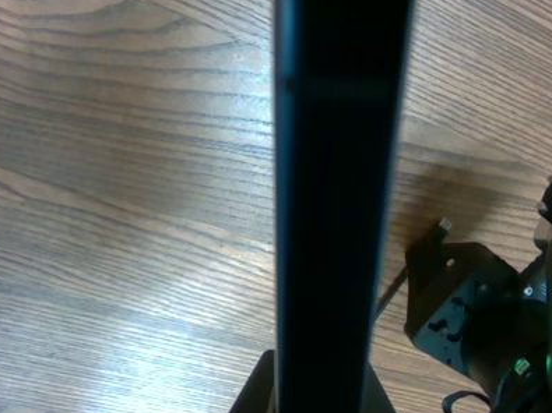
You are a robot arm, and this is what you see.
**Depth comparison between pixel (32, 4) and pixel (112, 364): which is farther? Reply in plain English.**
Pixel (112, 364), by depth.

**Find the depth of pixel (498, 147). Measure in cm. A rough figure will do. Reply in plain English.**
Around 33 centimetres.

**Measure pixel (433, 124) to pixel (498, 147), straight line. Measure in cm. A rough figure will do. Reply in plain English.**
Roughly 6 centimetres in a straight line.

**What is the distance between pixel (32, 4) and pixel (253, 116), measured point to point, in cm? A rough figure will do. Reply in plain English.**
Roughly 14 centimetres in a straight line.

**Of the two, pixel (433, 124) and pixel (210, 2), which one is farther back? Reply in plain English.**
Pixel (433, 124) lies farther out.

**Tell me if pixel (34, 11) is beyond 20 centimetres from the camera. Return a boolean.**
true

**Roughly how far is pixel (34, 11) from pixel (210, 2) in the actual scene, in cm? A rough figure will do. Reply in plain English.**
I get 10 centimetres.

